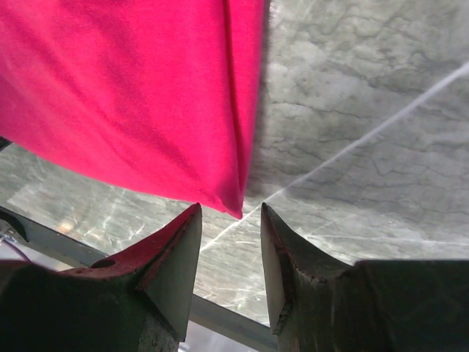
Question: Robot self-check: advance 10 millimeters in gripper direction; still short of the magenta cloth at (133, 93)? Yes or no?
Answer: Yes.

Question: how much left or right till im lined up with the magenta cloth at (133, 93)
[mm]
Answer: 43 millimeters to the left.

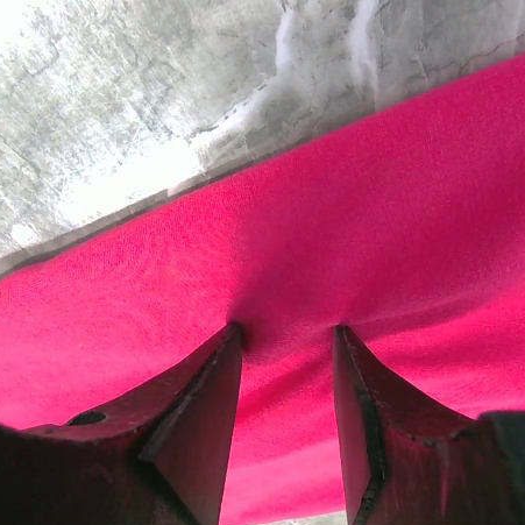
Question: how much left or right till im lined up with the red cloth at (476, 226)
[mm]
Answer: 53 millimeters to the right.

